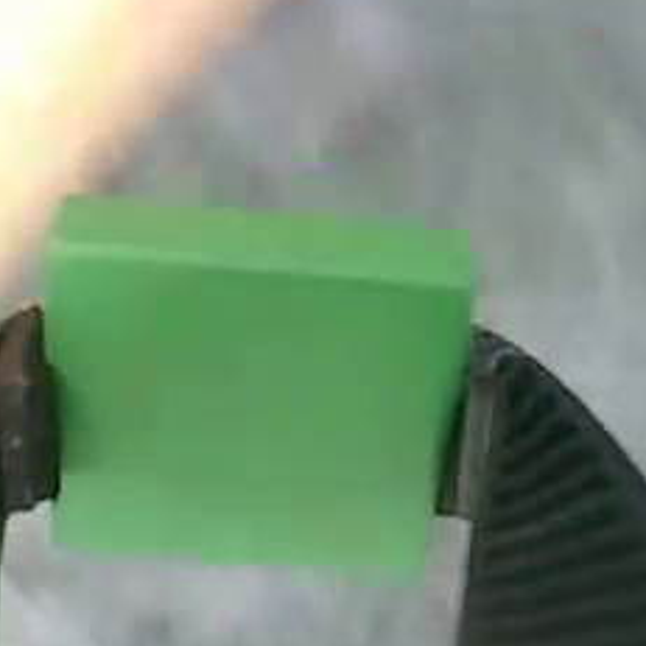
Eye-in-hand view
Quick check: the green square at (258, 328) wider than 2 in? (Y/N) N
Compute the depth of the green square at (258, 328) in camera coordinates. 4.6 in
